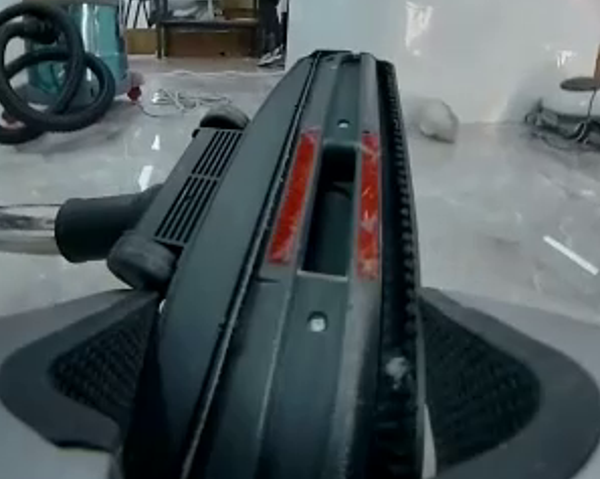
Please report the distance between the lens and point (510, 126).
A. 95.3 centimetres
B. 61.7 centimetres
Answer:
A.
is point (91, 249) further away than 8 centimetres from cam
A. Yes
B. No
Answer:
A.
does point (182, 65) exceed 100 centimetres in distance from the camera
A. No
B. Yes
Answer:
B.
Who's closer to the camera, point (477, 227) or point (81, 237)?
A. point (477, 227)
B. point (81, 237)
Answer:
B.
